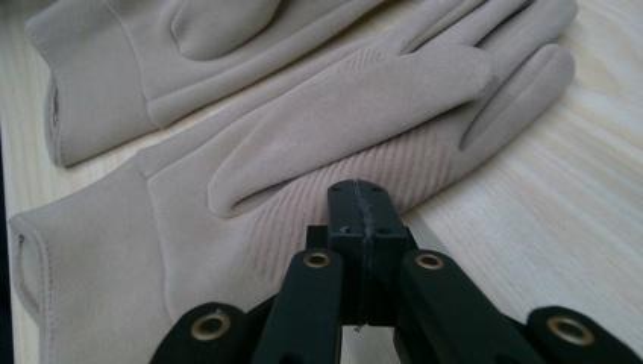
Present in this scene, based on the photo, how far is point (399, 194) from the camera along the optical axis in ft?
0.329

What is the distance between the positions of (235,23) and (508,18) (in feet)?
0.405

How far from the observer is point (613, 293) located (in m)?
0.093

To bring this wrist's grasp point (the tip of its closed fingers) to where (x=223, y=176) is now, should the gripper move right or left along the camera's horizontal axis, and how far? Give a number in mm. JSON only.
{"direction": "left", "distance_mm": 44}

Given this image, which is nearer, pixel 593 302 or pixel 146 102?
pixel 593 302

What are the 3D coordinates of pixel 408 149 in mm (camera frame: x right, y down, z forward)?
(27, -10, 102)

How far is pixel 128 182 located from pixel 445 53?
0.441ft

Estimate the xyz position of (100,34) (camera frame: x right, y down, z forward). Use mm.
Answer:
(-122, -82, 182)

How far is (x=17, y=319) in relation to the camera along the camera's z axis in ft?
0.396

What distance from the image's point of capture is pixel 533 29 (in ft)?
0.384

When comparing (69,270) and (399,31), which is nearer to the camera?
(69,270)

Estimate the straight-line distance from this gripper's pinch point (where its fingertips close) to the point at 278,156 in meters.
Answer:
0.028

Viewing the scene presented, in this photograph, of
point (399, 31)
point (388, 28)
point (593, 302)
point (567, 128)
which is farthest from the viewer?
point (388, 28)

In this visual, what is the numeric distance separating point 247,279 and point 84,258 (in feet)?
0.208

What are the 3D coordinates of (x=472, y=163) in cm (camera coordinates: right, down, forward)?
(4.7, -0.6, 10.2)

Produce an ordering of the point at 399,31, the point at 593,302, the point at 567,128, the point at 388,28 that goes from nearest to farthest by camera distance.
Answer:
the point at 593,302
the point at 567,128
the point at 399,31
the point at 388,28

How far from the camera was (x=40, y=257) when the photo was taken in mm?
114

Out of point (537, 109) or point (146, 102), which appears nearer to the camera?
point (537, 109)

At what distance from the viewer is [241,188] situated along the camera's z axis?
0.114m

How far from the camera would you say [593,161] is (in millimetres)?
110

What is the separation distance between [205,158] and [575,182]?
0.440ft

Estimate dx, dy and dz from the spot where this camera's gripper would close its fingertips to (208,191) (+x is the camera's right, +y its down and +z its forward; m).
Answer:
(-0.051, -0.003, 0.010)

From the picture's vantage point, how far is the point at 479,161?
4.00 inches

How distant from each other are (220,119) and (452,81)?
9.8 centimetres

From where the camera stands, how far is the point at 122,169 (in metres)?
0.146

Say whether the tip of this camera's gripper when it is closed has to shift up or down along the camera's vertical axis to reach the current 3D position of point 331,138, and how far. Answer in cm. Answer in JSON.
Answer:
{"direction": "up", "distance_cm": 2.0}

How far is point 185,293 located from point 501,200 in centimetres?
10.6
